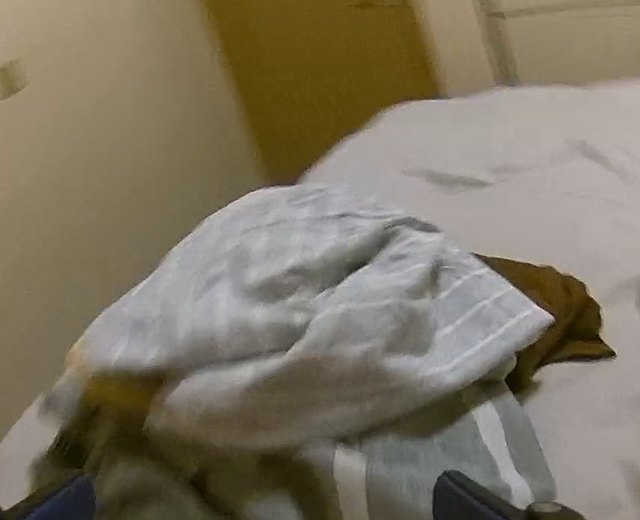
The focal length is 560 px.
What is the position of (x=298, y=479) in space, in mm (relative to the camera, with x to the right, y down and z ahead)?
(-9, 94, 227)

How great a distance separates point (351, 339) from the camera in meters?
0.224

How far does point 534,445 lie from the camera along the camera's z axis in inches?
8.72

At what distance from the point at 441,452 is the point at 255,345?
9.1 centimetres

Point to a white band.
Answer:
(353,507)

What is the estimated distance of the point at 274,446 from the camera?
22.6 centimetres

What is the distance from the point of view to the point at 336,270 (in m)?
0.254

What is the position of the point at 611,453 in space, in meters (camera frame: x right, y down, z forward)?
(0.148, 0.089, 0.240)

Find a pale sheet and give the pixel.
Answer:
(613, 224)

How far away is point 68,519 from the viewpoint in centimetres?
11.0

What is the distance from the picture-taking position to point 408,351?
23.3 centimetres

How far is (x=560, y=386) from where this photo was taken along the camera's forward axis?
0.956ft

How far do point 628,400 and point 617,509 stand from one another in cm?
7.5

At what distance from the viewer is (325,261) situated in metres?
0.253
